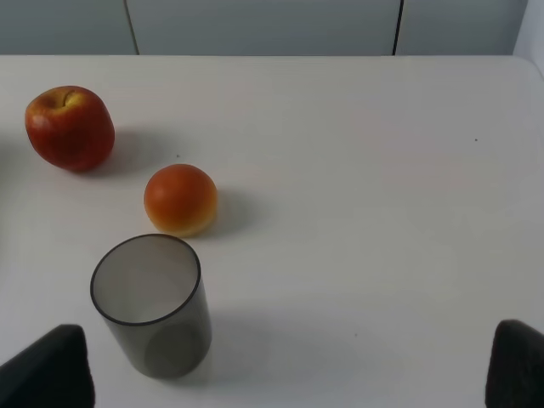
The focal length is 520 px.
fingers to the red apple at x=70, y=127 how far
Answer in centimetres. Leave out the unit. 40.9
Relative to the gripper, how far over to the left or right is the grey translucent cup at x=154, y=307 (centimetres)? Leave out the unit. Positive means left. 8.7
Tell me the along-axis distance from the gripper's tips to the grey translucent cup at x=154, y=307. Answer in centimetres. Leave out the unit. 23.9
